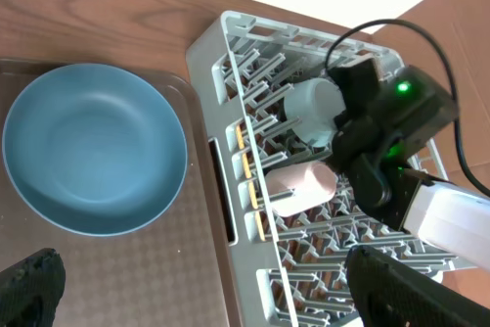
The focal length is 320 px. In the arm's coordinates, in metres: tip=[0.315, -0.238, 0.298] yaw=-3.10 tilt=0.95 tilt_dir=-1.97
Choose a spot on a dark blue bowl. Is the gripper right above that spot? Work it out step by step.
Dark blue bowl: at (95, 149)
Going straight down, the gripper lands at: (54, 269)
Offset right in the picture ~ 0.024 m
Offset up in the picture ~ 0.142 m
Picture right, in the arm's axes = (cos(yaw), sin(yaw)) = (cos(-3.10), sin(-3.10)) = (-0.999, -0.042)
Picture up, in the arm's axes = (-sin(yaw), cos(yaw)) = (0.042, -0.999)
Move = offset right * picture right + offset up * picture up = 0.024 * (-0.999, -0.042) + 0.142 * (0.042, -0.999) = (-0.018, -0.143) m
Target = tip + move = (0.315, -0.238) + (-0.018, -0.143) = (0.297, -0.381) m
Distance to move = sqrt((-0.018)**2 + (-0.143)**2) = 0.144 m
Lined up (within 0.02 m)? 0.144 >= 0.02, so no
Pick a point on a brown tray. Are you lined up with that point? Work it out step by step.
Brown tray: at (149, 277)
Going straight down, the gripper lands at: (54, 269)
Offset right in the picture ~ 0.108 m
Offset up in the picture ~ -0.006 m
Picture right, in the arm's axes = (cos(yaw), sin(yaw)) = (cos(-3.10), sin(-3.10)) = (-0.999, -0.042)
Picture up, in the arm's axes = (-sin(yaw), cos(yaw)) = (0.042, -0.999)
Move = offset right * picture right + offset up * picture up = 0.108 * (-0.999, -0.042) + (-0.006) * (0.042, -0.999) = (-0.108, 0.001) m
Target = tip + move = (0.315, -0.238) + (-0.108, 0.001) = (0.207, -0.237) m
Distance to move = sqrt((-0.108)**2 + 0.001**2) = 0.108 m
Lined up (within 0.02 m)? 0.108 >= 0.02, so no
